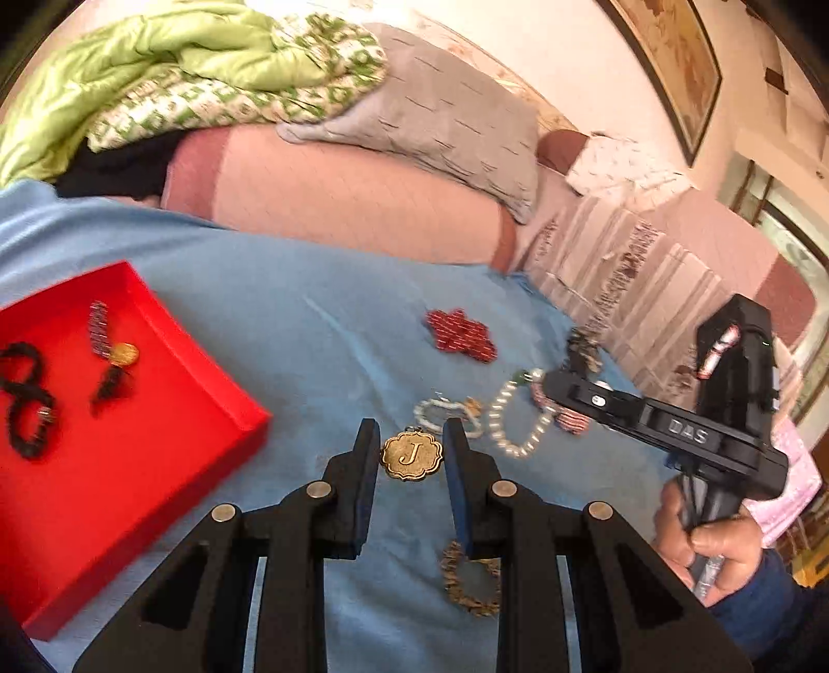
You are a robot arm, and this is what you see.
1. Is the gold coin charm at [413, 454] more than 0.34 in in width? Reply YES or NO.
YES
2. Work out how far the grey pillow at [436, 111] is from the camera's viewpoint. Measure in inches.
Roughly 20.9 in
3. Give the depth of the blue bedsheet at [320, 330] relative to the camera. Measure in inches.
Roughly 12.9 in
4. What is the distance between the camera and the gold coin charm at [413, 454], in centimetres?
Roughly 11.3 cm
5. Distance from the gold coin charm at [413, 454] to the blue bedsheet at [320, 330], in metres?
Roughly 0.241 m
